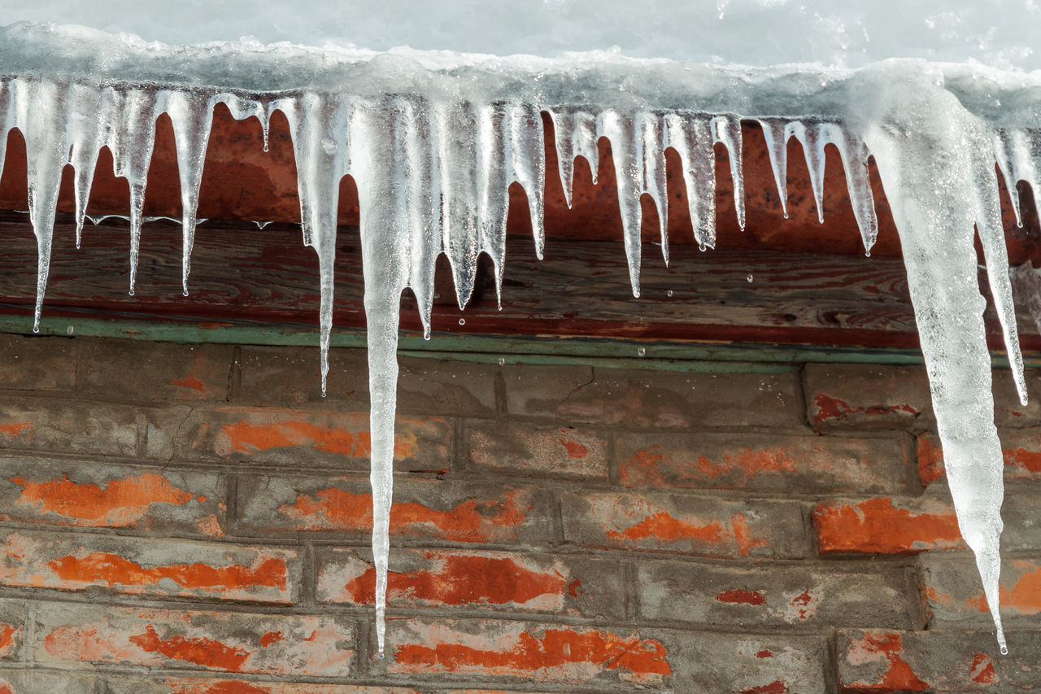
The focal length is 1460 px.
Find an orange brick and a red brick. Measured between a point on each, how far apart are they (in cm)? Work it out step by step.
Orange brick: at (404, 516), depth ≈ 116.9 cm
Red brick: at (196, 641), depth ≈ 112.5 cm
Gap across the image ≈ 18.2 cm
Depth gap = 116.9 - 112.5 = 4.4 cm
Distance = √(gap across the image² + depth gap²) = √(18.2² + 4.4²) = 18.7 cm
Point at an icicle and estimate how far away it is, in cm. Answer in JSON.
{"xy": [948, 290], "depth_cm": 101.9}
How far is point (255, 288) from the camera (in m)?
1.13
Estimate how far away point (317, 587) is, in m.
1.15
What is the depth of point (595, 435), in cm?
120.1
